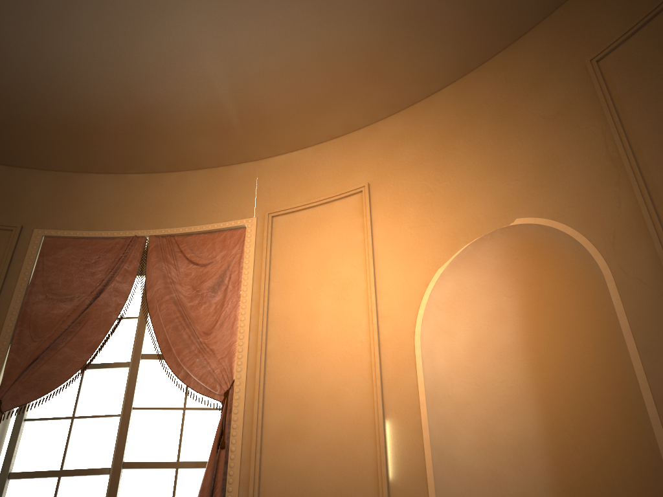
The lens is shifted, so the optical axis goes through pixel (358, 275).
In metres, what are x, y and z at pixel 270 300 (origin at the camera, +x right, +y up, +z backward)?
(-0.50, -0.15, -3.30)

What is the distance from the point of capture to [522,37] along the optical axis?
10.4 ft

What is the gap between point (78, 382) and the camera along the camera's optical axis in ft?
11.2

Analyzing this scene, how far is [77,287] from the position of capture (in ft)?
11.5

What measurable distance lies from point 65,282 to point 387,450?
224cm

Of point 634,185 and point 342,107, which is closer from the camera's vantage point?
point 634,185

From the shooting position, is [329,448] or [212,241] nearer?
[329,448]

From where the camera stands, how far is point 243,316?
329 centimetres

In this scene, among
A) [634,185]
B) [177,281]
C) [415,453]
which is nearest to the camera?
[634,185]

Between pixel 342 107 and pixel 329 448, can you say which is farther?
pixel 342 107

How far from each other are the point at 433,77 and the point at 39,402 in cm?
287

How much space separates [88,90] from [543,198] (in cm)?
265

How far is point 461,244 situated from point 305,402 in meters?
1.12

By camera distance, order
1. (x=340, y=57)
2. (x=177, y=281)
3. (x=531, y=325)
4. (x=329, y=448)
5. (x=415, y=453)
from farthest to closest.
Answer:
(x=177, y=281) → (x=340, y=57) → (x=531, y=325) → (x=329, y=448) → (x=415, y=453)

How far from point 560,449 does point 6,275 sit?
3.26m

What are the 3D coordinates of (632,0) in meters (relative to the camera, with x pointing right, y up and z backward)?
(1.27, 1.26, -2.65)

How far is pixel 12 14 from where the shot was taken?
2.95m

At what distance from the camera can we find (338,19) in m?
3.04

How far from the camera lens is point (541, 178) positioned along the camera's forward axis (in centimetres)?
273

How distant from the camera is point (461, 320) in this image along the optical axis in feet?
9.78

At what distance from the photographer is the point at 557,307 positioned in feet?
9.39

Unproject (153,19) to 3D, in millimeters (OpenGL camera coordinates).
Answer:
(-1066, 1337, -2998)

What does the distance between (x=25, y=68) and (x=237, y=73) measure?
1.18 m
